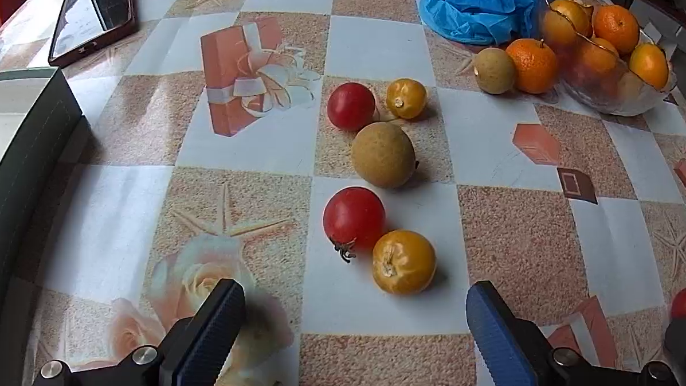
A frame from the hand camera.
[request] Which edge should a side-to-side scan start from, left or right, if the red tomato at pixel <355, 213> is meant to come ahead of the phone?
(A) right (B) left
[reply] A
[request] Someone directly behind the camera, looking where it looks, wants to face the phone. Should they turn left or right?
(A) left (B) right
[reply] A
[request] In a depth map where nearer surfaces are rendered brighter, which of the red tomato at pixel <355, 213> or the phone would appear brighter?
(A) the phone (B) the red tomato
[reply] B
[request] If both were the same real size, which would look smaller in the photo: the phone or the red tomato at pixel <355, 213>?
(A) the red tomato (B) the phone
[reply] B
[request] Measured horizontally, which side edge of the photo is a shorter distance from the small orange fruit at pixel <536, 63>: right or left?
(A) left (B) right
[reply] B
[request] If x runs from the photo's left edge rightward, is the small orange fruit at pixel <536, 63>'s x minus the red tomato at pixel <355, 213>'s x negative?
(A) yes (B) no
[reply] B
